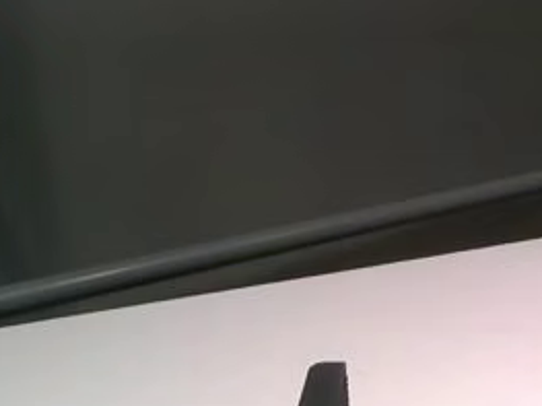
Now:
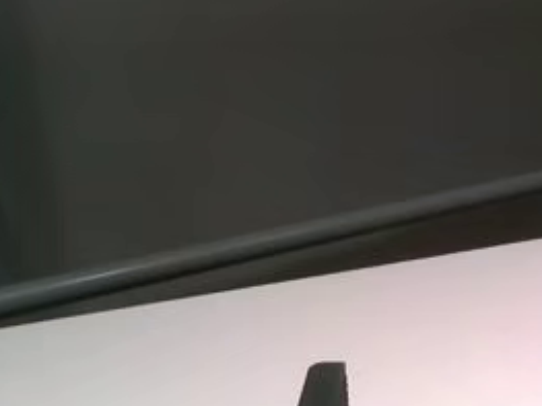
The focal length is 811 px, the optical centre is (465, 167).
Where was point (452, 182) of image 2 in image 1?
[451, 182]
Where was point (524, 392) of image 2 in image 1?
[524, 392]
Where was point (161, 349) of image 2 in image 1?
[160, 348]
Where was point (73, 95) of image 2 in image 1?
[72, 95]
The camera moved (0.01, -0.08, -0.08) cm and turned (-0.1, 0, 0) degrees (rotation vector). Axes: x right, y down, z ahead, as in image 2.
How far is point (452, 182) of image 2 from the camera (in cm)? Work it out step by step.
In image 1: (451, 182)
Lens distortion: small
Corrected for the turn = (451, 182) rotated by (0.1, 0, 0) degrees = (451, 181)
Parallax in x = 451 − 452 = -1 px, too small to triangulate
Depth by eye ≈ 108.0 cm
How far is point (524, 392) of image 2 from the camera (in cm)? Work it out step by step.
In image 1: (524, 392)
Lens distortion: small
Corrected for the turn = (524, 392) rotated by (0.1, 0, 0) degrees = (524, 390)
Parallax in y = 390 − 392 = -2 px, too small to triangulate
Depth by eye ≈ 36.4 cm
